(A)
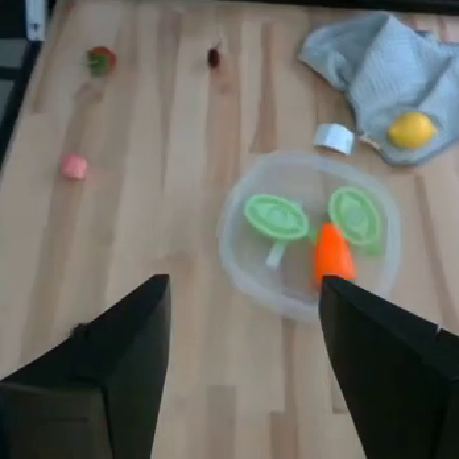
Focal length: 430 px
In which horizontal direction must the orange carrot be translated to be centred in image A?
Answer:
left
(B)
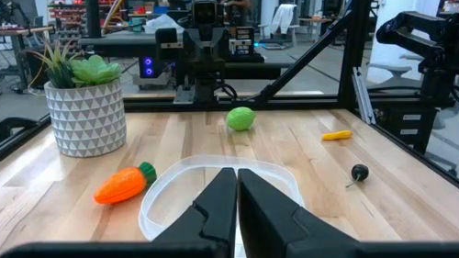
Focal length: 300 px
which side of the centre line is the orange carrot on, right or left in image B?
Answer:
left
